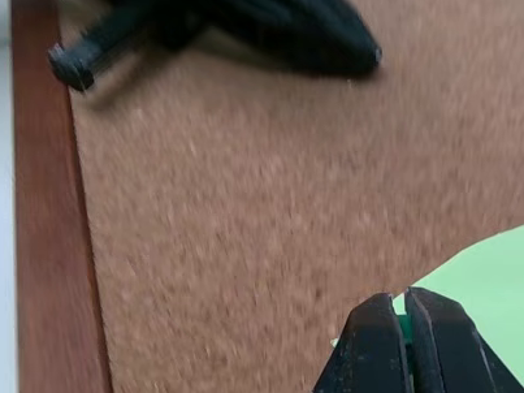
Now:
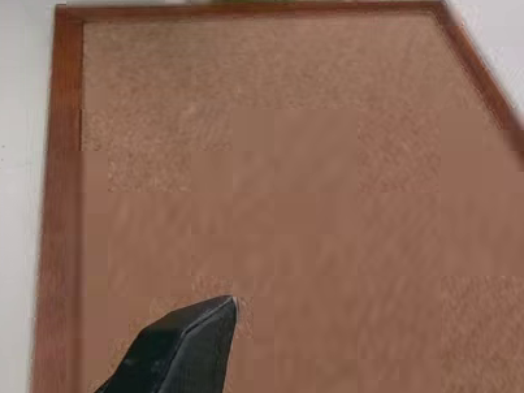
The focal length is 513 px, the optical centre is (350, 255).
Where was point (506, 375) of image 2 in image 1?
out of view
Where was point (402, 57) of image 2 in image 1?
out of view
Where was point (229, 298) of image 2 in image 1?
on the gripper
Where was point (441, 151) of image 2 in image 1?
out of view
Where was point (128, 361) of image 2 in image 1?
on the gripper
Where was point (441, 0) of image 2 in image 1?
out of view
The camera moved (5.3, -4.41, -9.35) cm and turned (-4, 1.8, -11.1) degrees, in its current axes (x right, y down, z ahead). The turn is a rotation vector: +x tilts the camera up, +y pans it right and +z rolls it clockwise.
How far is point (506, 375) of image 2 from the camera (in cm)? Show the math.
In image 1: out of view, so can't triangulate
Depth by eye ≈ 23.8 cm
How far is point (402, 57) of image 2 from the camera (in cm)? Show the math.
In image 1: out of view, so can't triangulate
Depth by eye ≈ 36.2 cm
